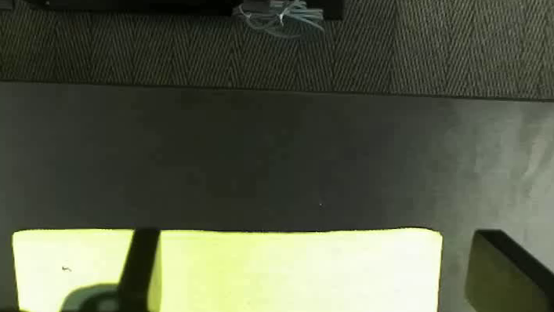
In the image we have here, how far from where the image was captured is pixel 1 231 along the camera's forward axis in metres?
0.48

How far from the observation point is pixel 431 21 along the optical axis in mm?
1226

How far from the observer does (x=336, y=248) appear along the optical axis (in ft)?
1.63

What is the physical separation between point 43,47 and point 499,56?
94.8cm

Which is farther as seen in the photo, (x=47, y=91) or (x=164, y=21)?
(x=164, y=21)

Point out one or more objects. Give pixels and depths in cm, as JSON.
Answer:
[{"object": "towel", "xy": [300, 299], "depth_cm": 50.1}]

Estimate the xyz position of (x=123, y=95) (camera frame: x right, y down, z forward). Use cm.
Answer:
(-12.9, -5.1, 47.2)

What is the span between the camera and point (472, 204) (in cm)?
50.0

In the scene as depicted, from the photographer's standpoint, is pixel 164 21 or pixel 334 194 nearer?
pixel 334 194

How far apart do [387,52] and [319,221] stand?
2.628 feet

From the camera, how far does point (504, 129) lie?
19.53 inches

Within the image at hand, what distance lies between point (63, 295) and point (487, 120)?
39.0 centimetres

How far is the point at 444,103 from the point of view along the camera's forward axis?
0.49 meters

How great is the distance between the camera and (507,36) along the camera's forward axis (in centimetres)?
124.0

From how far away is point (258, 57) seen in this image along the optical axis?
1207 millimetres

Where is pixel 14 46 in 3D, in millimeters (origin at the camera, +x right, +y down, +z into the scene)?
(-561, -235, 1179)

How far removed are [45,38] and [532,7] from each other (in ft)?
3.29
